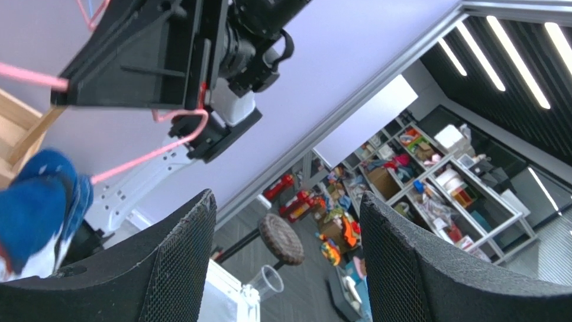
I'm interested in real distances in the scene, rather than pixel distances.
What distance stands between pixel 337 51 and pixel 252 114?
329 millimetres

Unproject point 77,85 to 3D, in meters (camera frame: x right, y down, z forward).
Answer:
(-0.103, -0.037, 0.188)

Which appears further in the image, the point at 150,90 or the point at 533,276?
the point at 533,276

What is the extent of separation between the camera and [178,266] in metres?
0.099

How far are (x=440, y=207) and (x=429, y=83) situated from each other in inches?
75.07

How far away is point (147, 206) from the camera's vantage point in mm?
963

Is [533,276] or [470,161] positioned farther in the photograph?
[470,161]

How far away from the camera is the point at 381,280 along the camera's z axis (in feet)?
0.362

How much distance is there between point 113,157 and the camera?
0.918 meters

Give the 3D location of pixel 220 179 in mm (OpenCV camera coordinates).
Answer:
(-162, 44, 960)

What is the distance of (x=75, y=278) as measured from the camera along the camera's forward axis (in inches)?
2.72

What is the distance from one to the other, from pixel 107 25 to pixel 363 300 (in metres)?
4.110

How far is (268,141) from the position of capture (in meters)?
0.931

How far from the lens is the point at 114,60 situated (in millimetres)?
206

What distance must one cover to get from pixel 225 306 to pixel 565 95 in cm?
365.6

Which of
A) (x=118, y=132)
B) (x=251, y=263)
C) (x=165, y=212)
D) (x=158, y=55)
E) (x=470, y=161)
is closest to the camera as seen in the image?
(x=158, y=55)

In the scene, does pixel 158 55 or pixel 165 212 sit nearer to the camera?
pixel 158 55

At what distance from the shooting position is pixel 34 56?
0.810 metres

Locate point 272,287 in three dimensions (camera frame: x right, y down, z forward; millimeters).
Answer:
(-38, 355, 1084)

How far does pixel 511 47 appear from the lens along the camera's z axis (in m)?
3.409

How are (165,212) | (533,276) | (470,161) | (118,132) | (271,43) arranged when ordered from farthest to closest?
(470,161), (533,276), (165,212), (118,132), (271,43)

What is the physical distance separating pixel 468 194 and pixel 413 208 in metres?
0.684

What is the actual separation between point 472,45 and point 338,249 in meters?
2.683
